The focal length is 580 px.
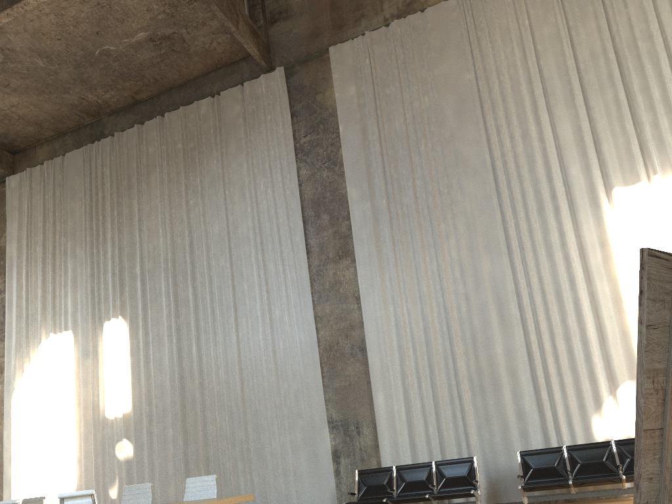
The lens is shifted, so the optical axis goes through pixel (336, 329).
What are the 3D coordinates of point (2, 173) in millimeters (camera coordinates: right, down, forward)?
(-8182, -3835, 14140)

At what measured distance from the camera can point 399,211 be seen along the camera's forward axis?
9.96 meters

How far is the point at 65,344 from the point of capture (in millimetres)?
12451

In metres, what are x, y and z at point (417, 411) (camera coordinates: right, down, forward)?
(1.30, 1.30, 9.26)

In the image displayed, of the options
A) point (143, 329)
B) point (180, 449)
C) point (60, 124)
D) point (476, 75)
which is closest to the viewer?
point (476, 75)

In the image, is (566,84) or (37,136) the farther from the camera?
(37,136)

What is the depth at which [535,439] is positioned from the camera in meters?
8.55

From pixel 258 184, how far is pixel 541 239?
17.6 feet

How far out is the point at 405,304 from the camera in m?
9.67

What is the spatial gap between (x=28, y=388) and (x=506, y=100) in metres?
11.3

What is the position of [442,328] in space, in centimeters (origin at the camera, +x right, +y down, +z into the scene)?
(173, -2, 936)

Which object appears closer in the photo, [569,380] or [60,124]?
[569,380]

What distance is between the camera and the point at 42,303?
42.3ft

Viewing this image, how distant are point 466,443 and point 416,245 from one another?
334 centimetres

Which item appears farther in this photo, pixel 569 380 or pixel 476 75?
pixel 476 75

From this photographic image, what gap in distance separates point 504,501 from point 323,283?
4.76 meters

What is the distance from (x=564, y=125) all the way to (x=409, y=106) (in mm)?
2667

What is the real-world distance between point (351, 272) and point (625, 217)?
4.42 metres

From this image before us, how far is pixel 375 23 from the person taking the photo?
1093cm

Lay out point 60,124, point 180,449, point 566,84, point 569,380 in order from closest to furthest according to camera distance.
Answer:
point 569,380 → point 566,84 → point 180,449 → point 60,124

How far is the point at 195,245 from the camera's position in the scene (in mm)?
11610

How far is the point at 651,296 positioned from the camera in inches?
70.9

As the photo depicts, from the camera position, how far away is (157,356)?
11.5 meters
